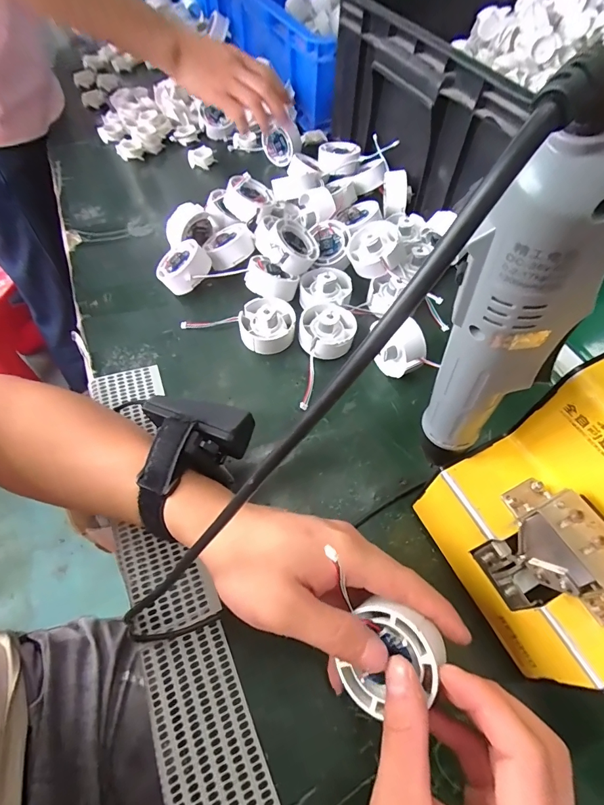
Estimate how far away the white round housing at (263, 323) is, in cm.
38.1
